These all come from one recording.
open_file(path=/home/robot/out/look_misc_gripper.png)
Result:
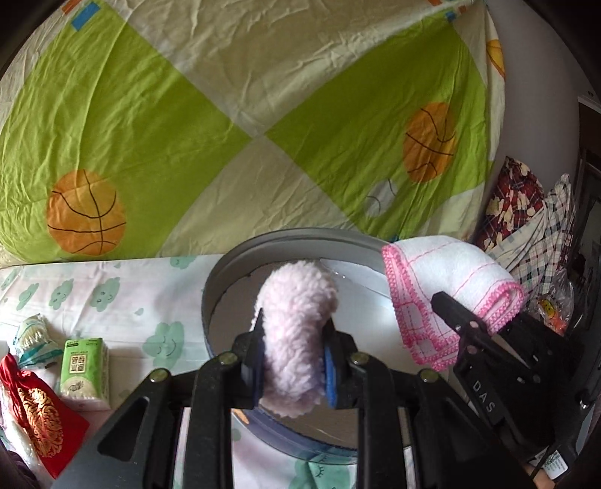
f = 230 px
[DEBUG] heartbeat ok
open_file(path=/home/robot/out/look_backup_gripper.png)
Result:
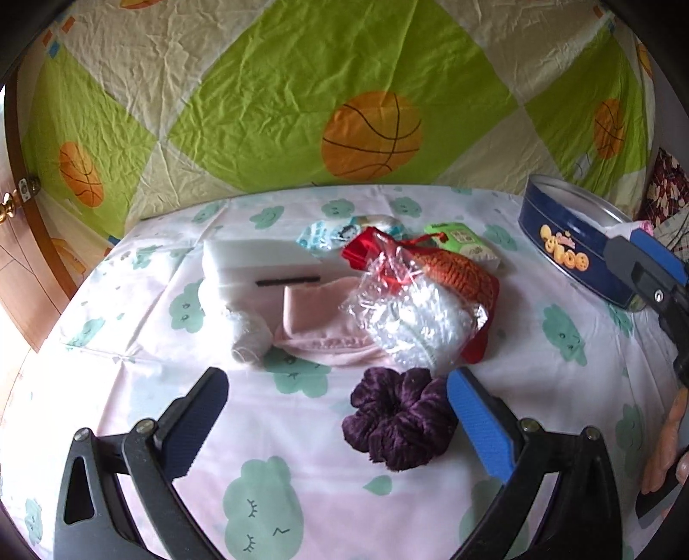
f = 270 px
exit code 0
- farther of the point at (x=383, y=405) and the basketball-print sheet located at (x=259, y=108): basketball-print sheet located at (x=259, y=108)
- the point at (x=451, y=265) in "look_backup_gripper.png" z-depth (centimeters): 17.0
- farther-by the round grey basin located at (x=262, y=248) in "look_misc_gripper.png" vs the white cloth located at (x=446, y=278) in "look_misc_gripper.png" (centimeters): 12.9
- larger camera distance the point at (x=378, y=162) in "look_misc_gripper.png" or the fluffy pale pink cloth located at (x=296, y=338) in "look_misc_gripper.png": point at (x=378, y=162) in "look_misc_gripper.png"
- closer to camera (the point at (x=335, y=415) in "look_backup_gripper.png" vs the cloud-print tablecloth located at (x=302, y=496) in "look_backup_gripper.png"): cloud-print tablecloth located at (x=302, y=496) in "look_backup_gripper.png"
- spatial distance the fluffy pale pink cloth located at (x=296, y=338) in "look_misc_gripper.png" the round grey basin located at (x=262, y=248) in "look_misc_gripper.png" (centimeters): 19.8
